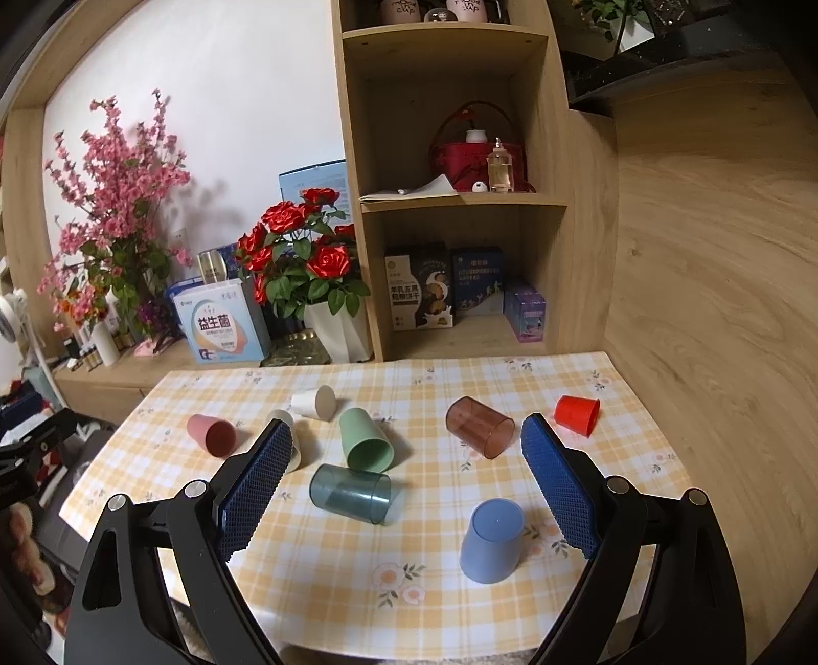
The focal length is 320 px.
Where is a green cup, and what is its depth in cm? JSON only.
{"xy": [367, 451], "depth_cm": 46.9}
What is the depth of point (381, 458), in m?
0.459
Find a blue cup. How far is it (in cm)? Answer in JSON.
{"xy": [492, 544], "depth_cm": 23.5}
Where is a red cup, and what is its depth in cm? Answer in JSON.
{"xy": [577, 414], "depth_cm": 43.9}
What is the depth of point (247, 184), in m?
0.876
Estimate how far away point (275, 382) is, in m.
0.689
